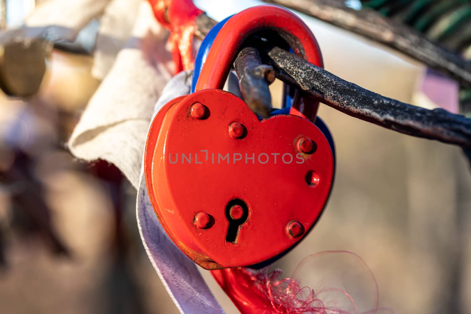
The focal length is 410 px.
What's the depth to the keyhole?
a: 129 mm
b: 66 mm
a

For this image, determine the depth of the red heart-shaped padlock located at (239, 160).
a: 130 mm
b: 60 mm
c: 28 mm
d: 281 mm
a

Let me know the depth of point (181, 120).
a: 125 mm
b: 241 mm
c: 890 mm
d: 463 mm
a

